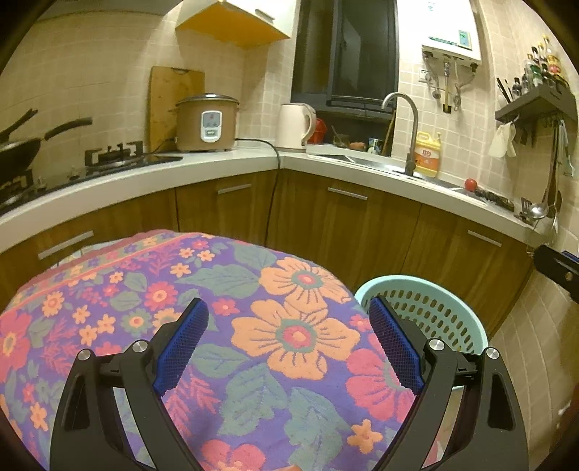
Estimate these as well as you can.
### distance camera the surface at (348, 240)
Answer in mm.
785

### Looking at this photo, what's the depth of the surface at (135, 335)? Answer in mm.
176

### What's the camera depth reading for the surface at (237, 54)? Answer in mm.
992

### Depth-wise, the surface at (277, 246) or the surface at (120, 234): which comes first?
surface at (120, 234)

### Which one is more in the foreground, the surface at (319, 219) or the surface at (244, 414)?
surface at (244, 414)

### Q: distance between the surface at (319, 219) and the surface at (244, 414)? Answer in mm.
736

